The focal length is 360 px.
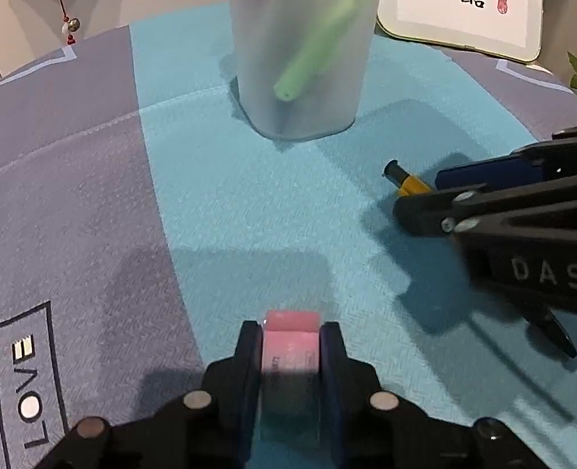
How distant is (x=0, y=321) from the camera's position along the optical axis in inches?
4.82

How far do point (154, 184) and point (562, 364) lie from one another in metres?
0.215

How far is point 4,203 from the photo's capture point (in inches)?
6.37

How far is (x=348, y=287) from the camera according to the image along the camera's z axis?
13.9 cm

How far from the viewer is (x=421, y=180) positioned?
0.174 meters

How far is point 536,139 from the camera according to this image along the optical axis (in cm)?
20.5

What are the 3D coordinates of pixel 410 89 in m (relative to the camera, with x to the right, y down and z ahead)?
(0.086, -0.103, 0.225)

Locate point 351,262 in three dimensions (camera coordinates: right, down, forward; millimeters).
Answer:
(26, 12, 146)

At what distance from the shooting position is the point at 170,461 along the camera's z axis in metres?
0.055

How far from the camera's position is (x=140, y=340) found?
0.124 metres

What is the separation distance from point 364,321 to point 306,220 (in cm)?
5.3

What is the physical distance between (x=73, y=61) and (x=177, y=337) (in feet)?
0.962

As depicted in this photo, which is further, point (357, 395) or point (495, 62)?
point (495, 62)

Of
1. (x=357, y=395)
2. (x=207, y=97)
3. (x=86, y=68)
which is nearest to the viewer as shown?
(x=357, y=395)

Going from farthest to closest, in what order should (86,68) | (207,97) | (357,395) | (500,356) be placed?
(86,68), (207,97), (500,356), (357,395)

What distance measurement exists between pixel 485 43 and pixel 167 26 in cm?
31.1

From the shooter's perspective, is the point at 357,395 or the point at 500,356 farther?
the point at 500,356

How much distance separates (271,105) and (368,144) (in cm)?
5.8

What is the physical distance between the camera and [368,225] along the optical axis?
157mm

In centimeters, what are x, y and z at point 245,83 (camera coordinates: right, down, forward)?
(-2.3, -8.0, 17.5)

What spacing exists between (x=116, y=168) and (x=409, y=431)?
18.2 cm

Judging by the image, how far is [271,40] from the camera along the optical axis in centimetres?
14.0

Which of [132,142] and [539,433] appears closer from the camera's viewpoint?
[539,433]
